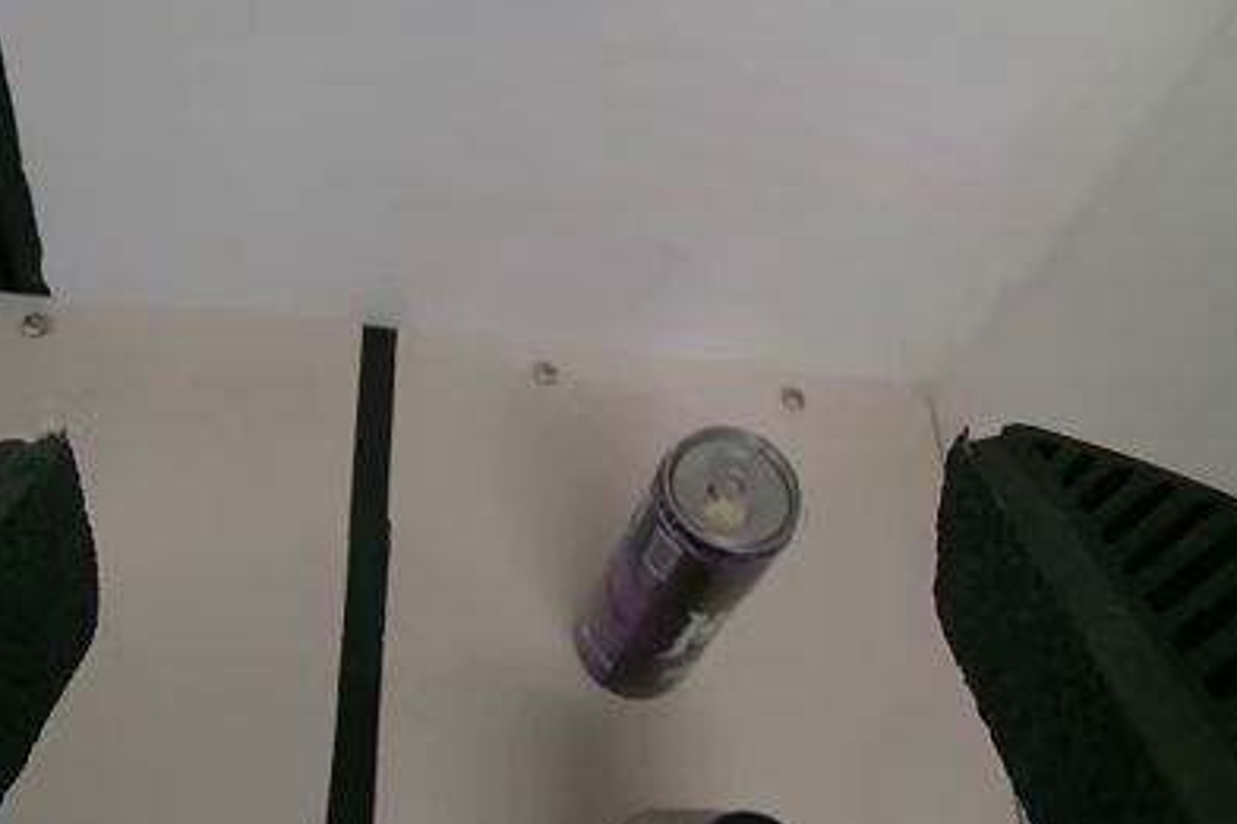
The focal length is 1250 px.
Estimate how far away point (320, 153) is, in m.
0.552
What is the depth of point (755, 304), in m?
0.658
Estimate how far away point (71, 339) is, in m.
0.612
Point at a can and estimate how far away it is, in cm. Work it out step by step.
Location: (717, 516)
Edges: (630, 533), (747, 595)
Apparent span = √((747 − 630)² + (595 − 533)²) = 132 px
Real span ≈ 5.1 cm
Distance = focal length × real span / apparent span = 1250 × 5.1 / 132 = 48.3 cm
